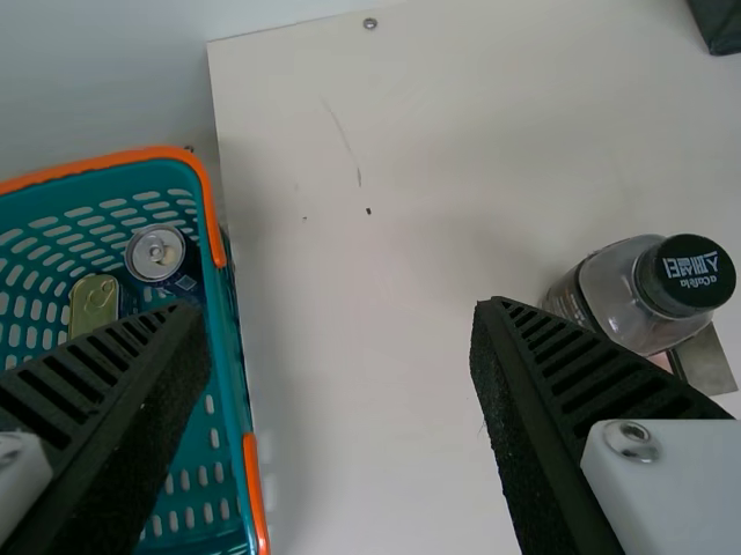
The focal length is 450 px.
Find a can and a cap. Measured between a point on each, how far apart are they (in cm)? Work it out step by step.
Can: at (163, 257), depth ≈ 39.4 cm
Cap: at (686, 274), depth ≈ 21.3 cm
Difference in the image plane ≈ 33.2 cm
Depth difference = 39.4 − 21.3 = 18.1 cm
Distance = √(difference in the image plane² + depth difference²) = √(33.2² + 18.1²) = 37.8 cm
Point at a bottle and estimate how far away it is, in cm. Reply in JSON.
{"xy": [650, 289], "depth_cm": 21.9}
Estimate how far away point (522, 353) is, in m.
0.095
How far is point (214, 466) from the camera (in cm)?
48.7
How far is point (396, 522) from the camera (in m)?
0.339
